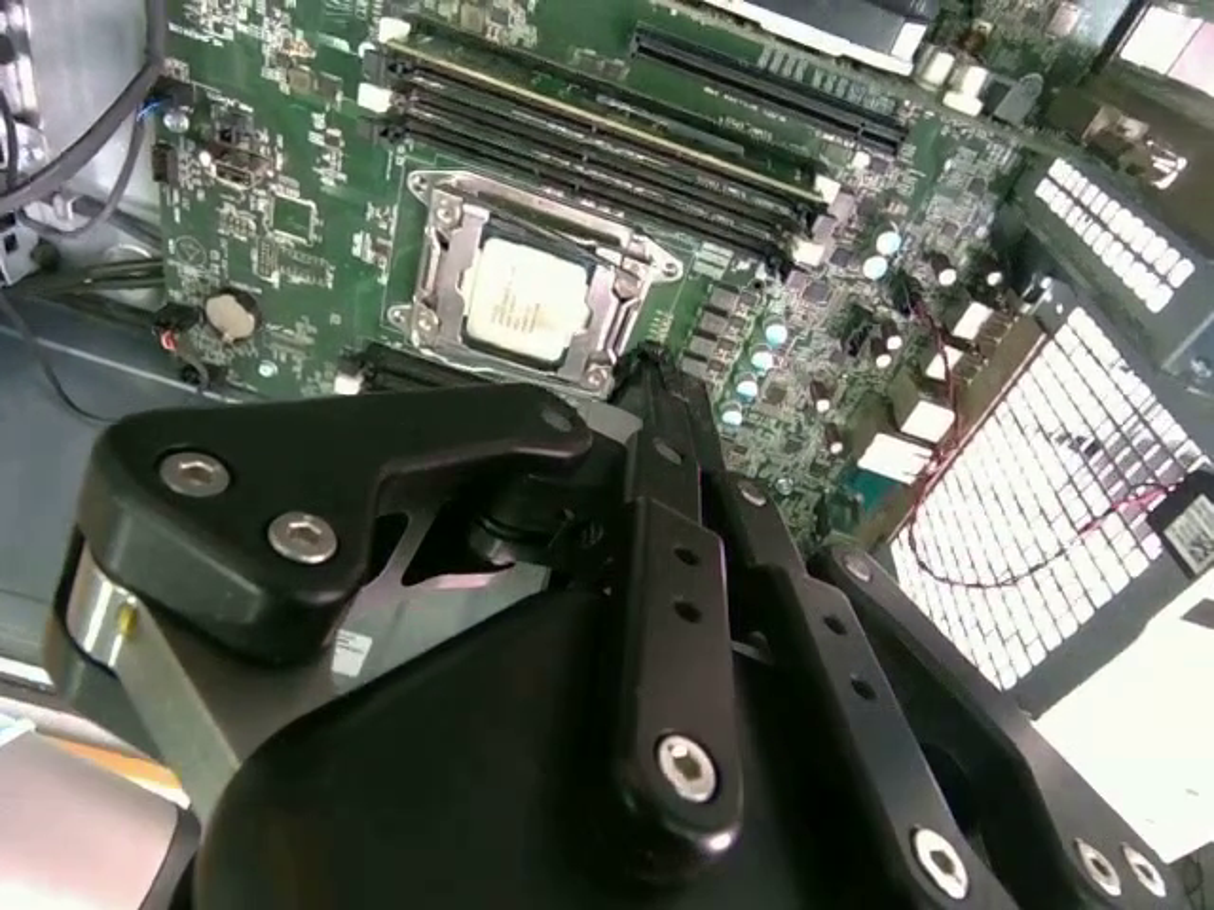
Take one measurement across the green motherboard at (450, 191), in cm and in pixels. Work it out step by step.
Actual size ≈ 26.8 cm
Opposite edges: (177, 118), (914, 316)
Apparent size = √((914 − 177)² + (316 − 118)²) = 763 px
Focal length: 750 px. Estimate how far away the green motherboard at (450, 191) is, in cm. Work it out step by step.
Depth = focal length × actual size ÷ apparent size = 750 × 26.8 ÷ 763 = 26.3 cm
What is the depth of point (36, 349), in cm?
31.1
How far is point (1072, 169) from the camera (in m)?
0.22
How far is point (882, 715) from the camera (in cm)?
8.0
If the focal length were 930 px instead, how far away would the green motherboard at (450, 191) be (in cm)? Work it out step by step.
Depth = focal length × actual size ÷ apparent size = 930 × 26.8 ÷ 763 = 32.7 cm
